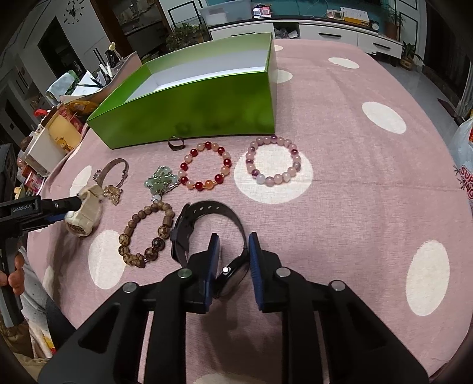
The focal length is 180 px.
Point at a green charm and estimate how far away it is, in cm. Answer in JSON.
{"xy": [161, 180], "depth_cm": 17.9}
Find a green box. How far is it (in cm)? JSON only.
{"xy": [192, 109], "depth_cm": 17.1}
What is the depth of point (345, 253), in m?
0.111
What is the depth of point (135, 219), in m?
0.164
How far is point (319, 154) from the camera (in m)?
0.159
